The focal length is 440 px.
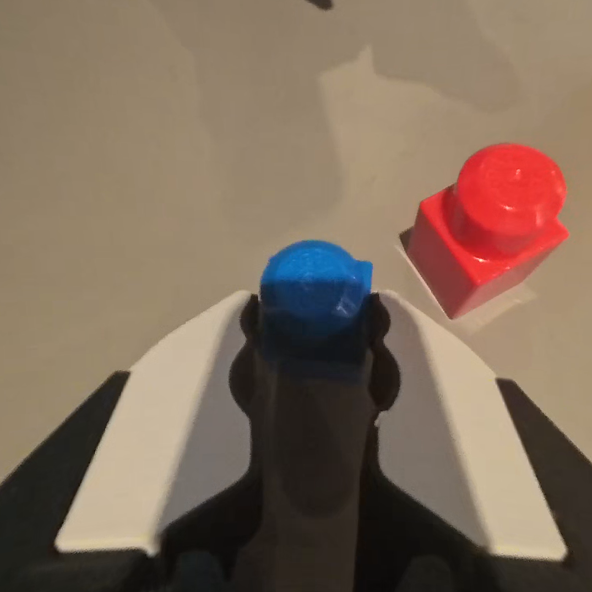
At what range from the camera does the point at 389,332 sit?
0.11 meters

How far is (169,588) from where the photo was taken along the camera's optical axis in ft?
0.19

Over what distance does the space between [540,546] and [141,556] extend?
0.183 ft

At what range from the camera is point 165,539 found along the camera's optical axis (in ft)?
0.20

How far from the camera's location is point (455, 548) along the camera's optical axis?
59 mm

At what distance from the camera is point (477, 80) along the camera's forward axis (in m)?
0.19

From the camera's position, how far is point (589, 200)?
0.17m

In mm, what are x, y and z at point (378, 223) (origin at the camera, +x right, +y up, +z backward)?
(33, 28, -176)

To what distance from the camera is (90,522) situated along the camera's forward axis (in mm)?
63

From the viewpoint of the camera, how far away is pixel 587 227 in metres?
0.16

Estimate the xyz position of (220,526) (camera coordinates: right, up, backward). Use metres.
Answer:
(-0.011, -0.036, -0.067)

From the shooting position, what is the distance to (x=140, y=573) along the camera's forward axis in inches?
2.34

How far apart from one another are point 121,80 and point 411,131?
13.5 centimetres

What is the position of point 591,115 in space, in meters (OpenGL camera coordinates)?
(0.120, 0.072, -0.179)
